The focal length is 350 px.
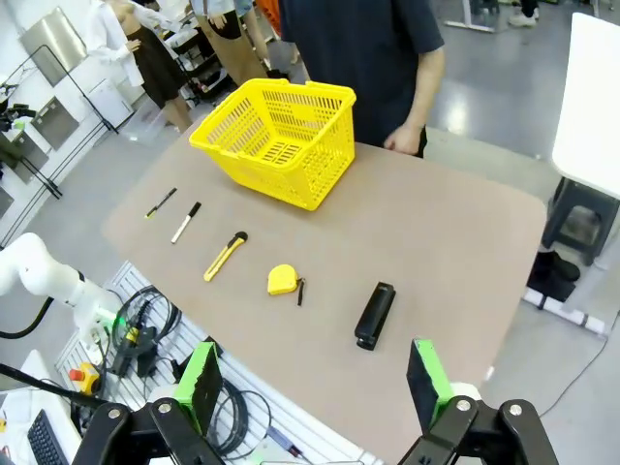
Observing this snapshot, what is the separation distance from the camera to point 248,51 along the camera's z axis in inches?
82.09

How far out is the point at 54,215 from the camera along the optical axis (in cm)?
324.5

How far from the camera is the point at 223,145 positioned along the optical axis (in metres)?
0.88

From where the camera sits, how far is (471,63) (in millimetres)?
2401

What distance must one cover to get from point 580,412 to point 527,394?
0.906 ft

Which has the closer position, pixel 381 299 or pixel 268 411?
pixel 381 299

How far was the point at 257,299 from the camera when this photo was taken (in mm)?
724

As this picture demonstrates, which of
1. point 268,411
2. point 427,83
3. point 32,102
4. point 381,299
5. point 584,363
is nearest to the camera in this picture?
point 381,299

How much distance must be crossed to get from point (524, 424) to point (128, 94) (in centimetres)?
496.3

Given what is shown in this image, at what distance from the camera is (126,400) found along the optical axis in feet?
2.75

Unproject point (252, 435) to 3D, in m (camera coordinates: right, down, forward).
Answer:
(-0.129, 0.437, 0.703)

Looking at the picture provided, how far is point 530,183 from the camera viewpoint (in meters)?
1.69

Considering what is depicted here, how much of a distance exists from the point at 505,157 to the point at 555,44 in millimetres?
1763

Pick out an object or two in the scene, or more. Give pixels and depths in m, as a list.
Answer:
- tape measure (284, 280): 0.701 m
- knife (225, 256): 0.805 m
- basket (325, 170): 0.743 m

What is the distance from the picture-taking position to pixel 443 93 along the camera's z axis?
2280 millimetres

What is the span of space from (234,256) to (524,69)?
275.4 cm

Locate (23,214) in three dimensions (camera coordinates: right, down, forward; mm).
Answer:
(-3610, -338, 3375)

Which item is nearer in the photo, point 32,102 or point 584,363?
point 584,363
